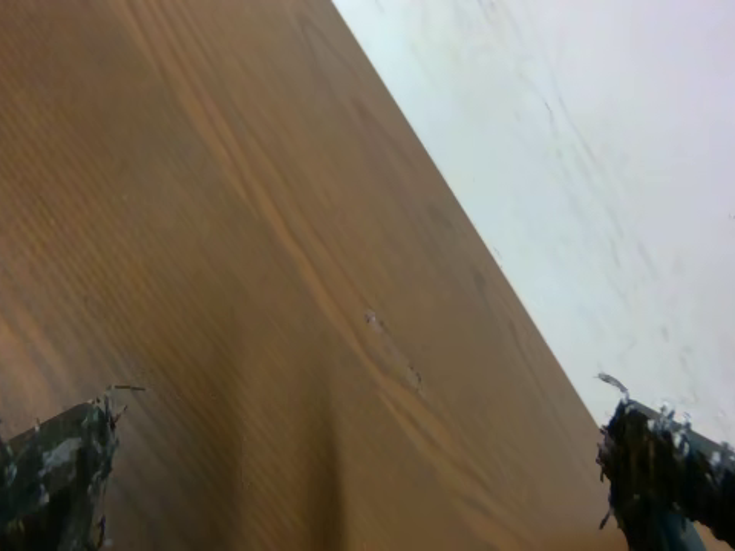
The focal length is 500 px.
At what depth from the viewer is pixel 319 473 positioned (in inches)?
10.70

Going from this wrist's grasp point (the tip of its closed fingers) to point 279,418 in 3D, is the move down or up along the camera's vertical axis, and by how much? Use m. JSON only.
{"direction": "down", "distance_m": 0.043}

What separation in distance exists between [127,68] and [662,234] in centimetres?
55.3

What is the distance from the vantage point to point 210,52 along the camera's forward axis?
0.350 meters

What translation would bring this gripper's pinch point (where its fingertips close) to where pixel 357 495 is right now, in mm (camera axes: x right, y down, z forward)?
(-2, 93, 193)

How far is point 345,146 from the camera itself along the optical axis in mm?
450

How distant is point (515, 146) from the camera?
581mm

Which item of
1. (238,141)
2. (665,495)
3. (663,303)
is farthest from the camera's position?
(663,303)

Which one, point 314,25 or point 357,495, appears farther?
point 314,25

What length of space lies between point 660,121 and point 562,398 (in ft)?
1.093

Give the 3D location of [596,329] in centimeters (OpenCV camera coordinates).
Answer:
(28.8, 6.8, 63.7)

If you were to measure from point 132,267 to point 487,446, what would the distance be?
32.6 centimetres

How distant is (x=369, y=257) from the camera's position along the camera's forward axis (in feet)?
1.329

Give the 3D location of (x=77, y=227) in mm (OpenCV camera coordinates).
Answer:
(-132, -22, 219)

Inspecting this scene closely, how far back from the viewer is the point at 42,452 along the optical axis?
0.073 m

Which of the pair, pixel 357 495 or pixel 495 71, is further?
pixel 495 71

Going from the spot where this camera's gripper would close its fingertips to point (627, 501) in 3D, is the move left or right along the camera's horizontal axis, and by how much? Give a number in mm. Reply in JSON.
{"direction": "right", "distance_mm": 49}

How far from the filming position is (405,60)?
1.916 ft

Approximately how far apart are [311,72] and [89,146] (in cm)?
26.4

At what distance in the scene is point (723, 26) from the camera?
1.556 ft

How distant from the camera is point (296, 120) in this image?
0.403 metres

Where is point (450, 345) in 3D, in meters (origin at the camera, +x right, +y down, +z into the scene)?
(0.074, 0.062, 0.450)

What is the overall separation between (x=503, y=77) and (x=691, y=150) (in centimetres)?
20.8

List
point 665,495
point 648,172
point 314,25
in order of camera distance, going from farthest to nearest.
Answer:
point 648,172 > point 314,25 > point 665,495

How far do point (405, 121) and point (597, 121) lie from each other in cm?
21.1

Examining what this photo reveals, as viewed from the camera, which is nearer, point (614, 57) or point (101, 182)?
point (101, 182)

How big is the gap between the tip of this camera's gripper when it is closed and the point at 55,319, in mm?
160
